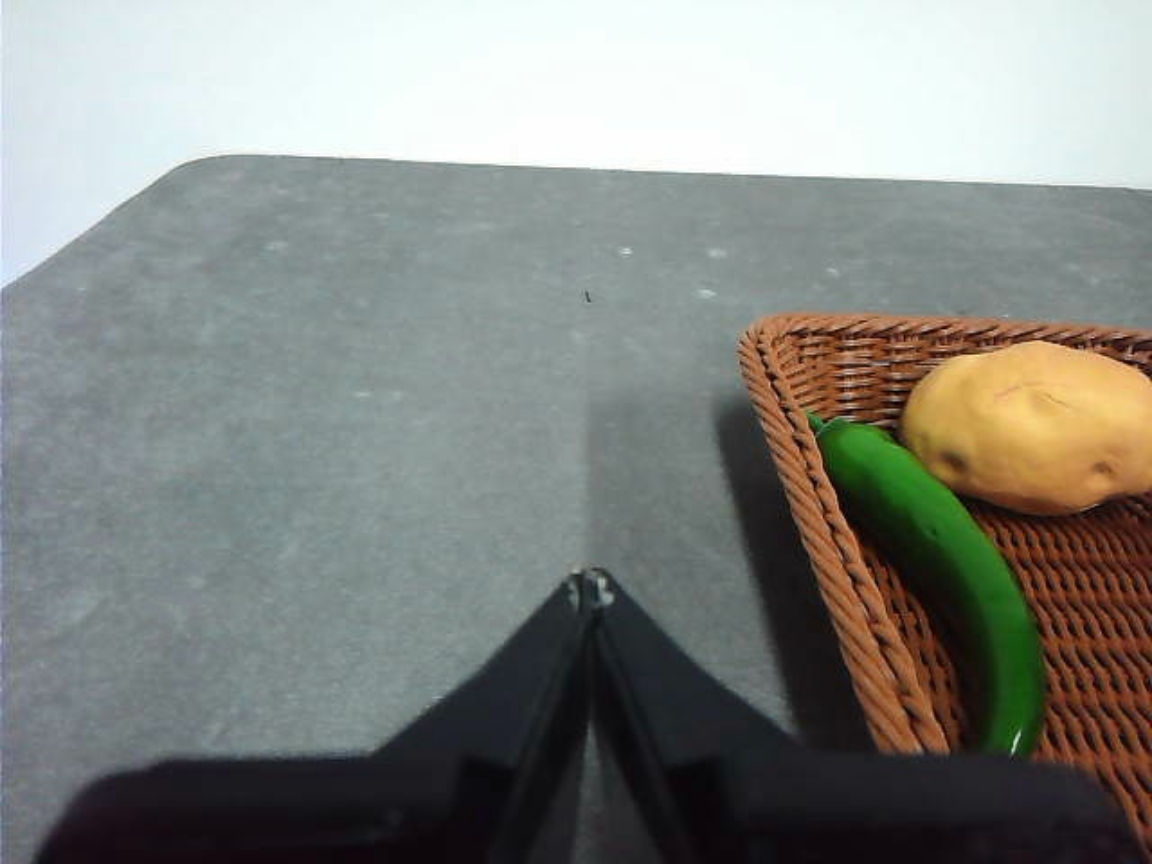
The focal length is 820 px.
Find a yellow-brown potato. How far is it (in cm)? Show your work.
Position in the image: (1034, 427)
Endpoints: (1026, 342), (1026, 512)
Apparent size = 512 - 342 = 170 px
Actual size ~ 6.5 cm
Depth = focal length * actual size / apparent size = 820 * 6.5 / 170 = 31.4 cm
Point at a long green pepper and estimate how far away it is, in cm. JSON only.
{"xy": [913, 517], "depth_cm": 28.3}
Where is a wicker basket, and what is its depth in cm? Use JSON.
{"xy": [1082, 566], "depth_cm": 30.3}
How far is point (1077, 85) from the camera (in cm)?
74.0
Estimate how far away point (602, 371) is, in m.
0.436
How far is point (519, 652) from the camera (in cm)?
10.1
